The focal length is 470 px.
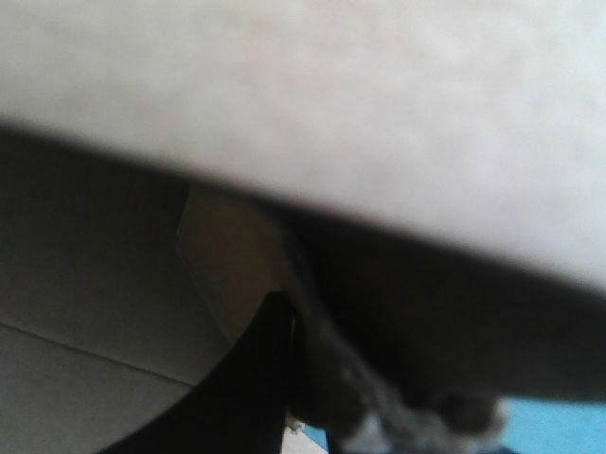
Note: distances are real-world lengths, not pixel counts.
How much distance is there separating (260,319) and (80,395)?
0.12m

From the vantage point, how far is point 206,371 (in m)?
0.20

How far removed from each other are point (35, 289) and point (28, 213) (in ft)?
0.12

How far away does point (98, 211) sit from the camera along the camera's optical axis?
0.22m

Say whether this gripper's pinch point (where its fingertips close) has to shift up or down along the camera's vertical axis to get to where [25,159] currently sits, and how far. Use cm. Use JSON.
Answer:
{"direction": "up", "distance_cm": 5.4}

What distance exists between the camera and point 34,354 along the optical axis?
189 millimetres

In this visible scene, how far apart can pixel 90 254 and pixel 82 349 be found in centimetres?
4.1

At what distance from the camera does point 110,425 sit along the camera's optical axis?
0.18 meters

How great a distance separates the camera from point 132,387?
191 millimetres

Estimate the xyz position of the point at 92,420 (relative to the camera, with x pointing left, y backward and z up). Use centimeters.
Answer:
(8.1, -18.2, -8.3)

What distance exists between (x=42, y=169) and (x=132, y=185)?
0.136 feet

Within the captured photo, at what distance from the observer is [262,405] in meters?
0.07

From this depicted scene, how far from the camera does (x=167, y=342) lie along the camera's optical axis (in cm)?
20.0

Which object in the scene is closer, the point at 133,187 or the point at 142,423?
the point at 142,423

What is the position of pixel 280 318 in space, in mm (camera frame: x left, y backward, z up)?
(5, -103, -25)

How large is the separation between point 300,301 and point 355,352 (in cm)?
2.3

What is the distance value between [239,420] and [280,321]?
0.03m

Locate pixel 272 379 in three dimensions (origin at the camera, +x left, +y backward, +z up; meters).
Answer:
(0.005, -0.083, -0.031)

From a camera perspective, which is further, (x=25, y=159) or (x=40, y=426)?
(x=25, y=159)

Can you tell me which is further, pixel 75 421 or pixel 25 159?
pixel 25 159

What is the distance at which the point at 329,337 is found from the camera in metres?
0.10

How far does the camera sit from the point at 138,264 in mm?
212

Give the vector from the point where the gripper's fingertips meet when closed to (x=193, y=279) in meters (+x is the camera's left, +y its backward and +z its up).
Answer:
(0.050, -0.088, -0.001)

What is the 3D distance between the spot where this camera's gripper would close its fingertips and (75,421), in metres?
0.12
